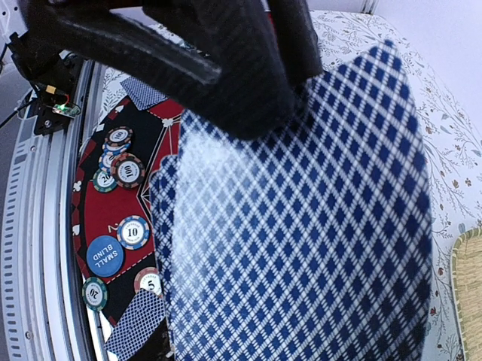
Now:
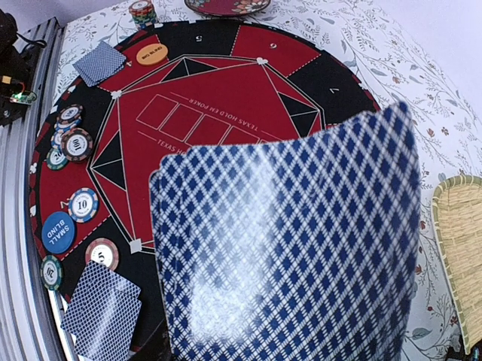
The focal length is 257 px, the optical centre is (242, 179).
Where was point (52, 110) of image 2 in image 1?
[98, 128]
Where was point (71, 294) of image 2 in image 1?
[117, 318]
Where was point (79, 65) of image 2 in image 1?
[127, 85]
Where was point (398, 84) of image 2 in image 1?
[430, 135]
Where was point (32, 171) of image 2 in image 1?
[76, 188]
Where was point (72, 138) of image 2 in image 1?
[124, 164]
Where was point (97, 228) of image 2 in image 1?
[147, 257]
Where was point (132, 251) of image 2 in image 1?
hidden
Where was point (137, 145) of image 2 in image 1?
hidden
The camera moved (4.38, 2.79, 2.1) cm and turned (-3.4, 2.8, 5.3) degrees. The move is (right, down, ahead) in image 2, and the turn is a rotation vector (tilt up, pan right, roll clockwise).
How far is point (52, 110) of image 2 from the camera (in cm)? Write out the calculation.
Same point in image 1: (98, 128)
Lens distortion: too large to triangulate
Estimated depth ≈ 29.3 cm
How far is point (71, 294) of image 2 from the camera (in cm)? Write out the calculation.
Same point in image 1: (117, 318)
Lens distortion: too large to triangulate
Estimated depth ≈ 20.5 cm
